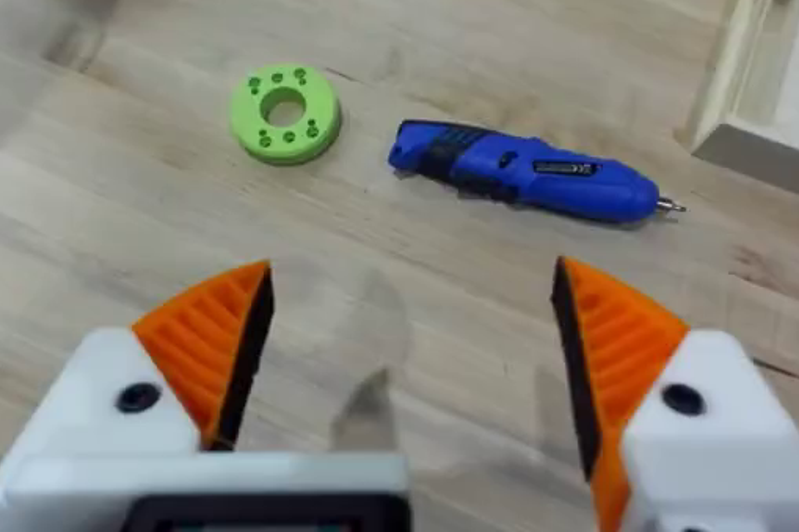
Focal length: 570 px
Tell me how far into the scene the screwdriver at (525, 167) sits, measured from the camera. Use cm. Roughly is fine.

43

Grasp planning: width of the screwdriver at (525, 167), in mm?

51

